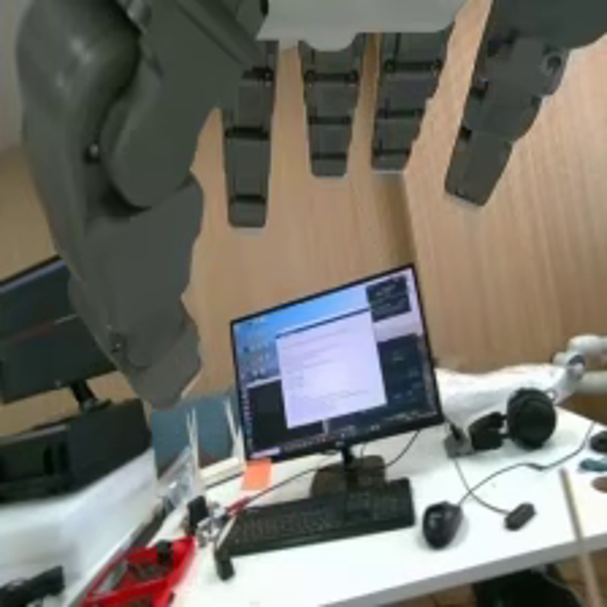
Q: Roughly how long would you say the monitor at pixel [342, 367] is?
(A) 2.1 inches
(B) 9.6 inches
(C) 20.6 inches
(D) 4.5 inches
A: (C)
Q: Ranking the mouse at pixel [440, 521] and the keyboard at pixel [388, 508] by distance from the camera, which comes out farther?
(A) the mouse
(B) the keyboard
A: (B)
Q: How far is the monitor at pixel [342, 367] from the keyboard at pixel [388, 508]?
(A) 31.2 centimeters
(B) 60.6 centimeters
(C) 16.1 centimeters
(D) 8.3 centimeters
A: (A)
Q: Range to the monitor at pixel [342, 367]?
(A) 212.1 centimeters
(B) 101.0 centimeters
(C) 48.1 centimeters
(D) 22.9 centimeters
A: (B)
